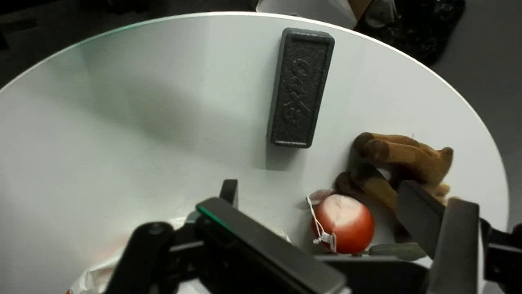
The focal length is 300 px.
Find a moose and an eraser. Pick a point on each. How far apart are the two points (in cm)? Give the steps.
Moose: at (414, 161), depth ≈ 35.4 cm
Eraser: at (302, 88), depth ≈ 32.9 cm
Gap across the image ≈ 15.9 cm
Depth gap = 35.4 − 32.9 = 2.5 cm
Distance = √(gap across the image² + depth gap²) = √(15.9² + 2.5²) = 16.1 cm
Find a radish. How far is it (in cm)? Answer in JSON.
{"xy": [348, 230], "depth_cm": 37.4}
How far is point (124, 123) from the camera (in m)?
0.359
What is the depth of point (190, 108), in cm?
35.7
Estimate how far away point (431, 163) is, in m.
0.361
